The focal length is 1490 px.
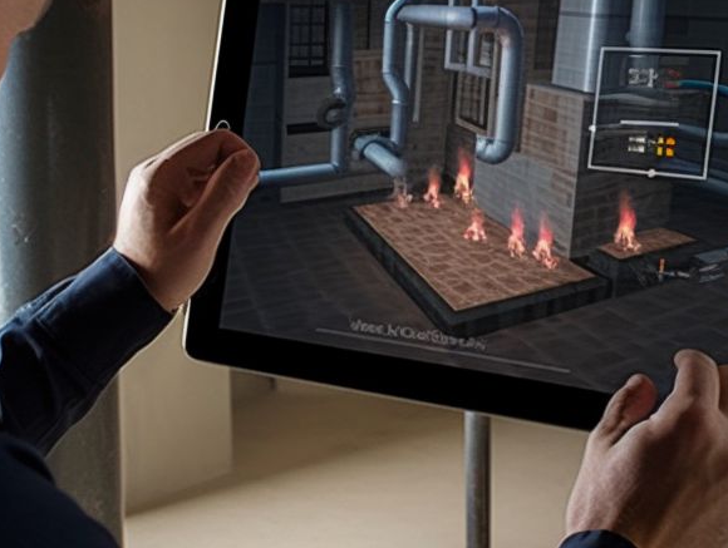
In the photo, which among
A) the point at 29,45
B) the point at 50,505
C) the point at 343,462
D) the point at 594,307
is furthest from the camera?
the point at 343,462

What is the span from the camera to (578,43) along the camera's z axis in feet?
3.89

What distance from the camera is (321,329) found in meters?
1.27

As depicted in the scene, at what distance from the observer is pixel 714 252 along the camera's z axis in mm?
1082

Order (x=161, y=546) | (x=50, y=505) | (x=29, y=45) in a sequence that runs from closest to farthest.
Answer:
(x=50, y=505)
(x=29, y=45)
(x=161, y=546)

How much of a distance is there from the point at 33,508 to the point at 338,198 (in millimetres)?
725

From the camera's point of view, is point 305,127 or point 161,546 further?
point 161,546

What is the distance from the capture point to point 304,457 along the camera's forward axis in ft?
16.3

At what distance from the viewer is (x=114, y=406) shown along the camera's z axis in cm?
264

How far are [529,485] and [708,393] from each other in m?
3.61

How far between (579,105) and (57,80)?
149cm

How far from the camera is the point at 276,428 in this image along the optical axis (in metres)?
5.34

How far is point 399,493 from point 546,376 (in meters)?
3.43

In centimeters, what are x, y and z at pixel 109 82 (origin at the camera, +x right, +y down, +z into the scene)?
(-45, -34, 262)

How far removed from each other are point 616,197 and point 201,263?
385mm

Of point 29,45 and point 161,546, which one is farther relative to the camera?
point 161,546

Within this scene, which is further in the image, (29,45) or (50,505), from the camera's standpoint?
(29,45)

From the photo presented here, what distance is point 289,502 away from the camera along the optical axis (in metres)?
4.48

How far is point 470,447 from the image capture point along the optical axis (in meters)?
3.45

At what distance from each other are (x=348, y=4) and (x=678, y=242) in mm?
373

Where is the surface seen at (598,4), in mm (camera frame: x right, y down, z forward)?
(184, -212, 1157)

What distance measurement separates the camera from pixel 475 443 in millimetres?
3452

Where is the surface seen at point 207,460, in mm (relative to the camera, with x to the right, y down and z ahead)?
(-496, 592, 4751)
